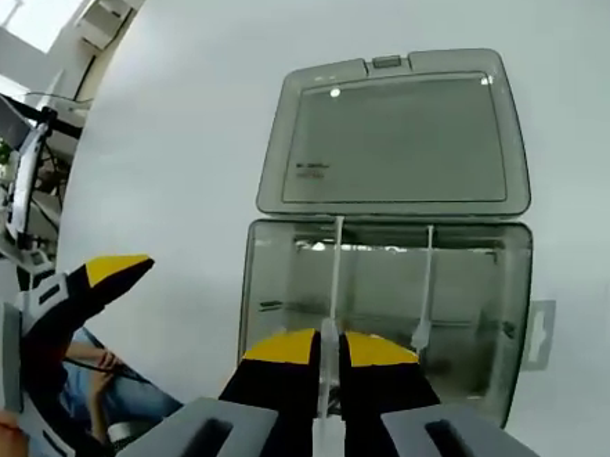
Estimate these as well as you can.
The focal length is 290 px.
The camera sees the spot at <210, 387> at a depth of 23.8 cm.
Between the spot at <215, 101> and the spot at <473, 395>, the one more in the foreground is the spot at <473, 395>.
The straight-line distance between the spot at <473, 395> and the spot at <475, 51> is 22.6 cm.
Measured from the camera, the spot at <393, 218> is 14.8 cm away.
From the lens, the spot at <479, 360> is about 14.6 cm away.
